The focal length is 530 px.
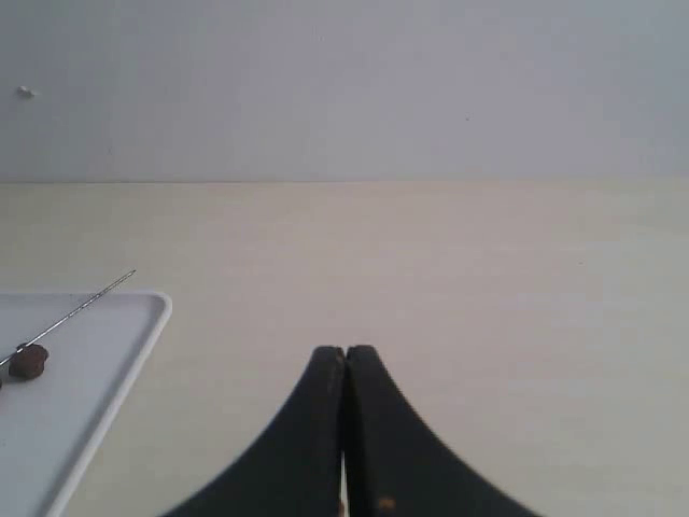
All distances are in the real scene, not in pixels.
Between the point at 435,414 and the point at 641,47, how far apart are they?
0.50 m

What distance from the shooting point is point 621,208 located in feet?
2.09

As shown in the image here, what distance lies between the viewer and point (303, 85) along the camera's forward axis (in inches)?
25.65

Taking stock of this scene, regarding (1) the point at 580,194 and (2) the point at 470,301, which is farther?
(1) the point at 580,194

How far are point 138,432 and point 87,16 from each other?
49.7 centimetres

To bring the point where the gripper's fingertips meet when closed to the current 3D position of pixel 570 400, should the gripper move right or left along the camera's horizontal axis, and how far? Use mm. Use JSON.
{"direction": "right", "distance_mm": 159}

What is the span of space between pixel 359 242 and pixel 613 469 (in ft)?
1.03

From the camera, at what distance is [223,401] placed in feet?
1.24

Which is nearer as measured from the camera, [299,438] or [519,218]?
[299,438]

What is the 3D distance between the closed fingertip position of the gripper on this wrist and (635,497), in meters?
0.28

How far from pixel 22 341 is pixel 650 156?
0.72 m

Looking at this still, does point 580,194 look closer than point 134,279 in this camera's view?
No

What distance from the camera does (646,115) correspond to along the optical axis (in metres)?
0.65

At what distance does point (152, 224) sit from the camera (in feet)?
2.00

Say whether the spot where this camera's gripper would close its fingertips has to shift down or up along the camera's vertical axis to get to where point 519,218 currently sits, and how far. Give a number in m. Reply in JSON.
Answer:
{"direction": "up", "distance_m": 0.056}

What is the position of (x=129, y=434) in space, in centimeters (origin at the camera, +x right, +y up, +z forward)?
(-14.0, -13.0, 35.3)

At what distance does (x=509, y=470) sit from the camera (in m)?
0.33

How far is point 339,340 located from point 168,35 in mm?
427

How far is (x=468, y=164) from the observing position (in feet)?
2.28

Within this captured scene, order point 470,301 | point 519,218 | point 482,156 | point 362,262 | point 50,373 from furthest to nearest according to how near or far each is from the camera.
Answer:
point 482,156 > point 519,218 > point 362,262 > point 470,301 > point 50,373

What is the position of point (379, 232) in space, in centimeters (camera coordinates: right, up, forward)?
(4.1, 0.6, 59.3)

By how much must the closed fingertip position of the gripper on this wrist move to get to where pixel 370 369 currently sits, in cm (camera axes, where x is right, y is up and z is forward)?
(0.4, 0.8, -1.7)

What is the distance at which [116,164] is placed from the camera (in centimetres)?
71.6

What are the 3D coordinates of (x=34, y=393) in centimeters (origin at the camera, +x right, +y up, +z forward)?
(-21.9, -11.1, 38.2)

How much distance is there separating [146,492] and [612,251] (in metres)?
0.48

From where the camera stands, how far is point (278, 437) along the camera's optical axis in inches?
3.13

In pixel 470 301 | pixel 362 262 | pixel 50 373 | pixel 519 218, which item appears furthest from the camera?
pixel 519 218
